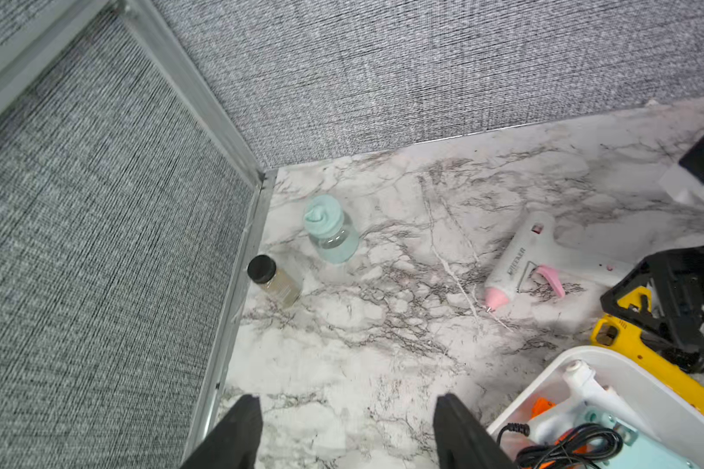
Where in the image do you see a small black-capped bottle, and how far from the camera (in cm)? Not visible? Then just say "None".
(272,277), 44.3 centimetres
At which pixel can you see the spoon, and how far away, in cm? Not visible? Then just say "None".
None
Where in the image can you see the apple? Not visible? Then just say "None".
None
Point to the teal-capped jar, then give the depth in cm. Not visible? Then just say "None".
(328,229), 45.2 centimetres
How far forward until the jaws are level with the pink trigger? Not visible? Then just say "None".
26.7 centimetres from the fingertips.
